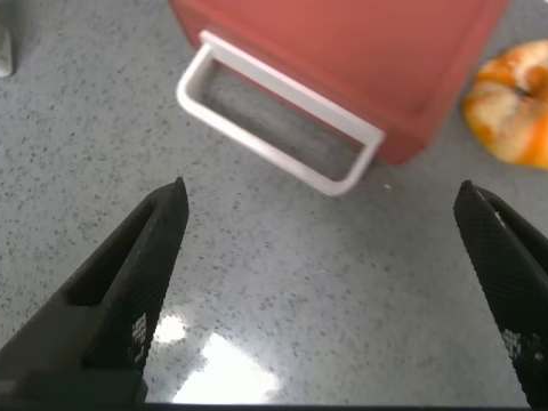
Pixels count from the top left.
(1) How far away does the handle near (274, 131) sit from the point where this was shot in millimetres? No need to be exact. Use a full sentence.
Solution: Seen from the camera, the handle near (274, 131) lies at a depth of 314 mm.
(2) how far the handle near (274, 131) from the small orange pumpkin near (538, 101)
(Unit: millimetres) No need to be exact. Use a full sentence.
Solution: The Euclidean distance from the handle near (274, 131) to the small orange pumpkin near (538, 101) measures 208 mm.
(3) Where along the depth axis is pixel (13, 182), counting from the camera in millimetres? No need to be exact. Use a full sentence.
Solution: The range from the camera to pixel (13, 182) is 318 mm.
(4) Is pixel (458, 360) farther from the camera than pixel (128, 321), or is it the other way around? Use a full sentence.
Solution: Ranking pixel (458, 360) and pixel (128, 321) by depth, the farther comes out as pixel (458, 360).
